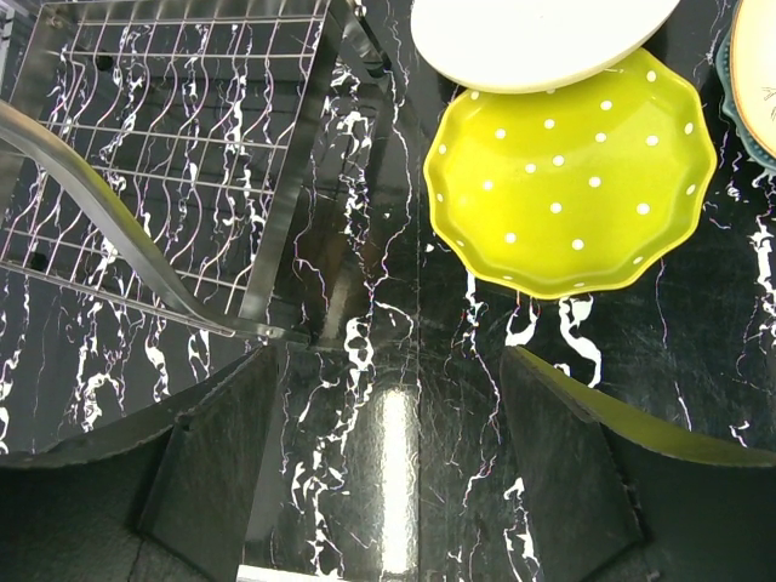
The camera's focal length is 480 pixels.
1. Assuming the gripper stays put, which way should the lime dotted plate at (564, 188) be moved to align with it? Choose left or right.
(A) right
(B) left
(B) left
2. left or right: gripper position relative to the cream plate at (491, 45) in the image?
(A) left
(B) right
(A) left
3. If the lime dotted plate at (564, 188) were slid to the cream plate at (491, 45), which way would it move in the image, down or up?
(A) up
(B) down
(A) up
